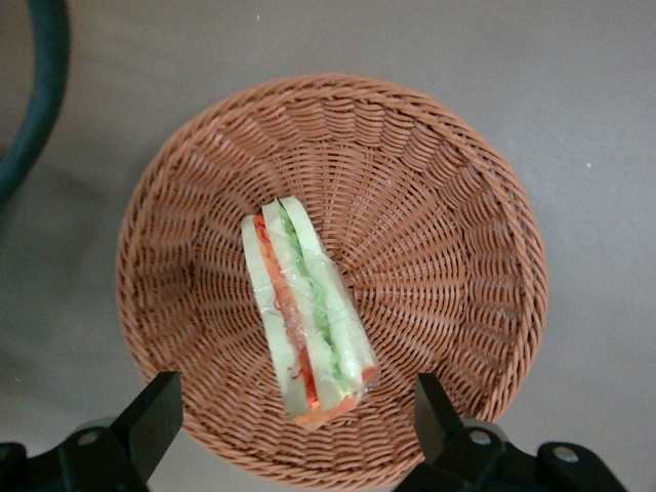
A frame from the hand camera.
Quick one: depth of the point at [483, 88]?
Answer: ~289 millimetres.
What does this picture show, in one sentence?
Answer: It shows a view from above of a wrapped sandwich lying in a round woven basket, with black gripper fingers at the bottom edge.
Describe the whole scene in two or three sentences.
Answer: A round, brown woven basket sits on a plain grey surface, with a wrapped sandwich showing layers of white bread, an orange-red filling and a green filling inside it. Two black gripper fingers reach in from the bottom corners. A dark teal curved, tube-like object is partly visible at the upper left.
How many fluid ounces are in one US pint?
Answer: 16 fluid ounces
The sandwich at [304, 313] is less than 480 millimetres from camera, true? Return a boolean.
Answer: True
